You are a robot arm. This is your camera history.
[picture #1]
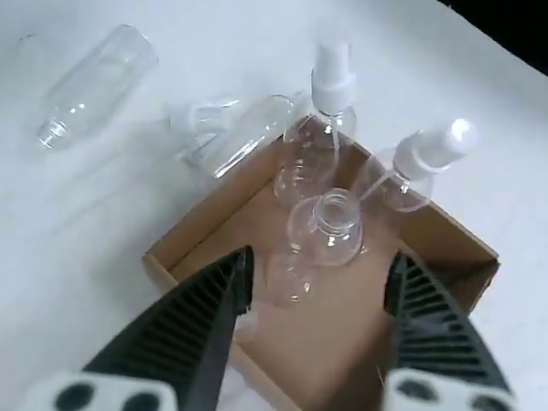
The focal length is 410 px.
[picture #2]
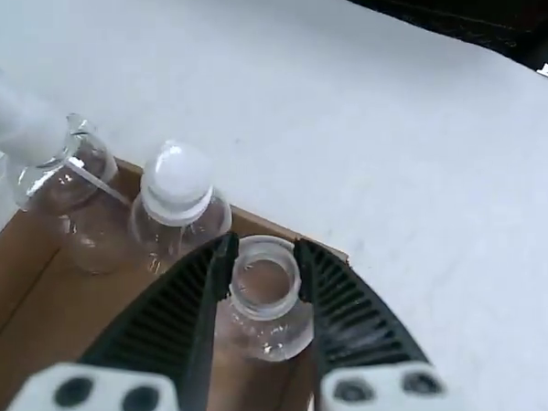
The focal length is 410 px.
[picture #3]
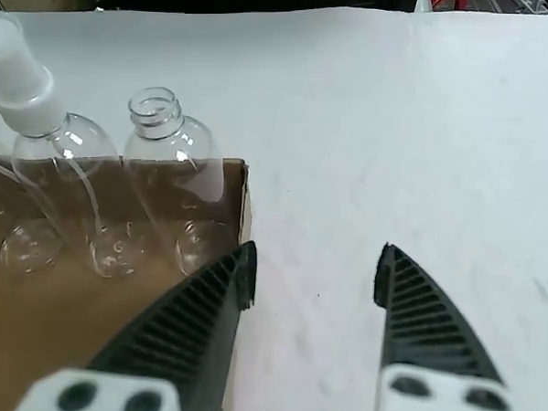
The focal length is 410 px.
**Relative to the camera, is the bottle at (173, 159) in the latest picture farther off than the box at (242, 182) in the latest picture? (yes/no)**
no

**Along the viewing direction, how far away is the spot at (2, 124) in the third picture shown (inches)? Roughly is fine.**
13 inches

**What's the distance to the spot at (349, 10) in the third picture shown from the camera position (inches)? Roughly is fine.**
16 inches

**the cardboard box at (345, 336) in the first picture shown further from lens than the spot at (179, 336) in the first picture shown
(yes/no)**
yes

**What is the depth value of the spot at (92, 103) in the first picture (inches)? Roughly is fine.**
14 inches

